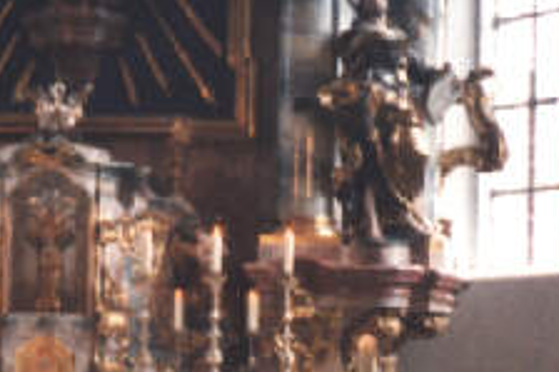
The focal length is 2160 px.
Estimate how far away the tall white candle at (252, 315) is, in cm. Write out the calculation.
Endpoints: (253, 288), (253, 337)
Real span ≈ 27.1 cm
Span in the image = 337 - 288 = 49 px
Distance from the camera = focal length * real span / span in the image = 2160 * 27.1 / 49 = 1194.6 cm
